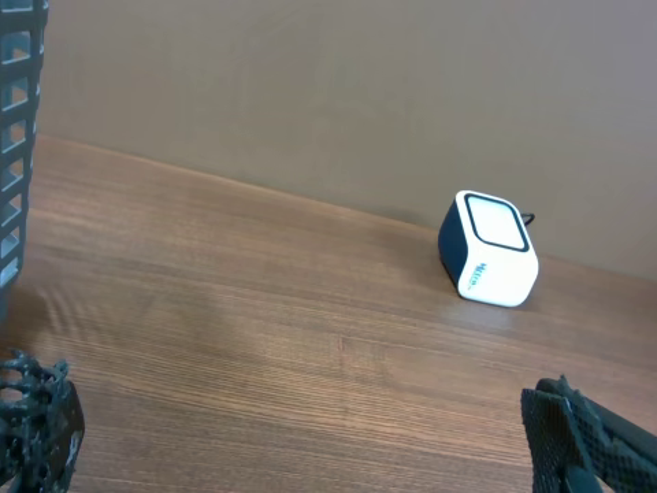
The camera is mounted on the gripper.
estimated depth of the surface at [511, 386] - 402 millimetres
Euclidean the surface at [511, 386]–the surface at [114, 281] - 358 millimetres
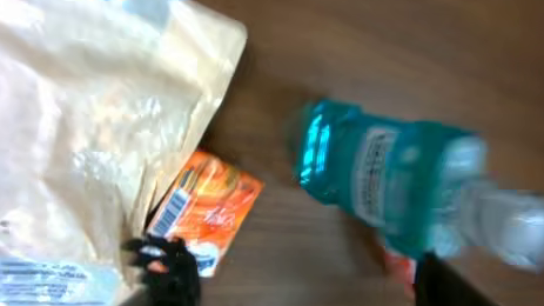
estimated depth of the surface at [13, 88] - 184 millimetres
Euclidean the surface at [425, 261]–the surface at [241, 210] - 173 millimetres
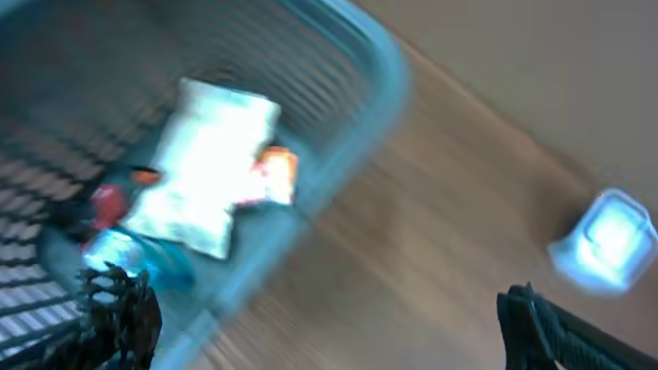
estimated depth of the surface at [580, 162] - 604 millimetres
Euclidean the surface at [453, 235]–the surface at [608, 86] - 307 millimetres
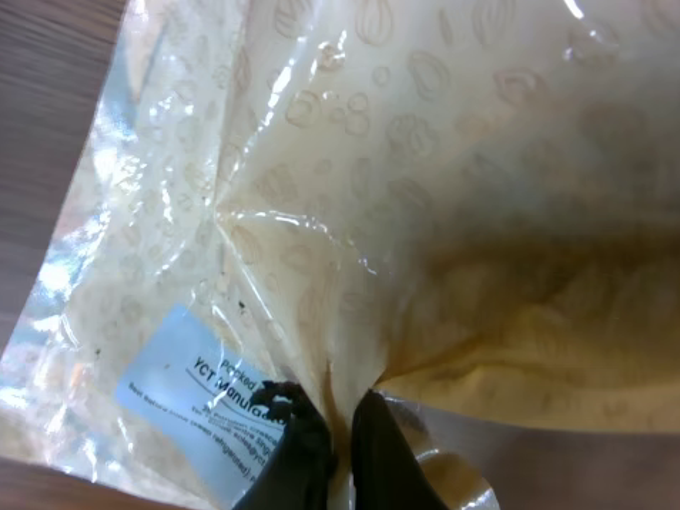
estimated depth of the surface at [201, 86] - 180 millimetres
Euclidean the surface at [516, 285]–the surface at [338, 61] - 123 millimetres
